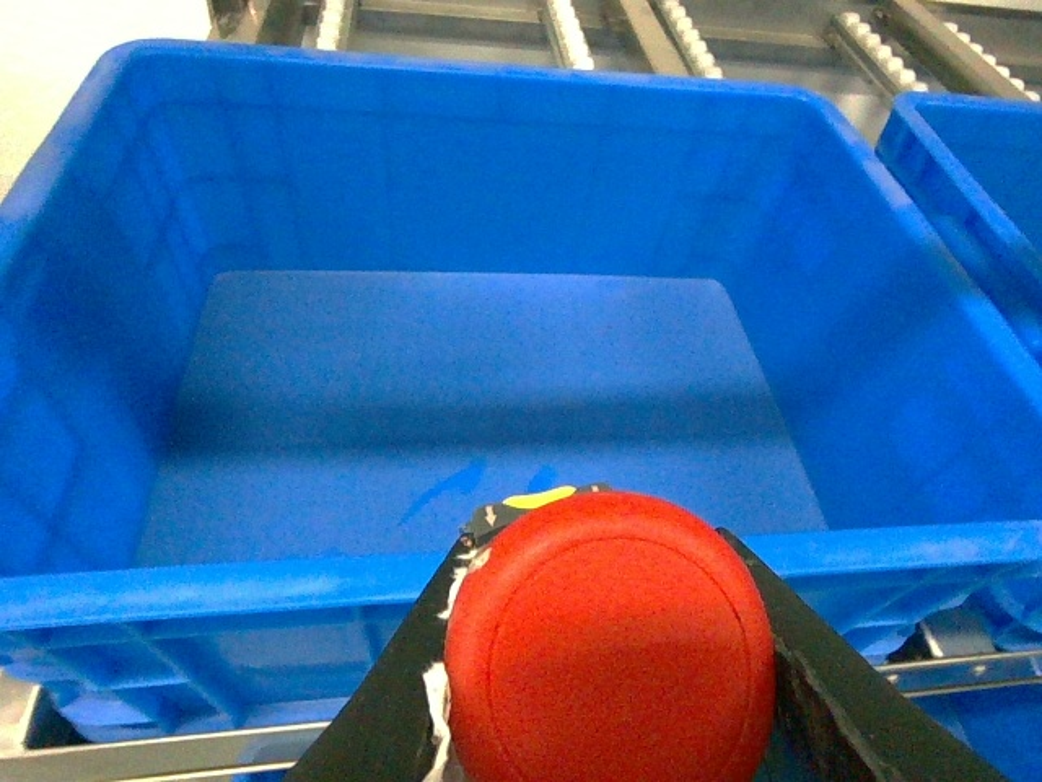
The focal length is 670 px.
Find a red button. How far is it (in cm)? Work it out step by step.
Location: (609, 647)
Endpoints: (448, 637), (770, 637)
Size in pixels = 770 - 448 = 322 px
Real size ≈ 3.4 cm
Depth = focal length * real size / size in pixels = 670 * 3.4 / 322 = 7.1 cm
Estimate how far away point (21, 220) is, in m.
0.259
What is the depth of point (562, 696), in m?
0.067
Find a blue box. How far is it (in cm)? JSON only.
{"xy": [331, 302], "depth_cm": 46.1}
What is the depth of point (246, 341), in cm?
43.2
